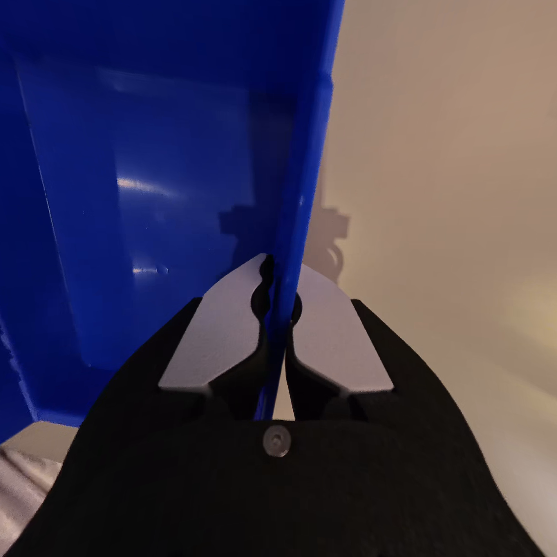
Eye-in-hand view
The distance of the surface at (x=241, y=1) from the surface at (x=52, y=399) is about 29.9 centimetres.
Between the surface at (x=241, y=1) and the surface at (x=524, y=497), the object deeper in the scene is the surface at (x=524, y=497).
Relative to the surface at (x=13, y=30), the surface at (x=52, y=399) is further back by 7.2 centimetres.
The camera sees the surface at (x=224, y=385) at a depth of 6.4 centimetres.
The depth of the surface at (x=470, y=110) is 14.1 centimetres.
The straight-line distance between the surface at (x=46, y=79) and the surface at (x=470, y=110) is 26.8 centimetres.
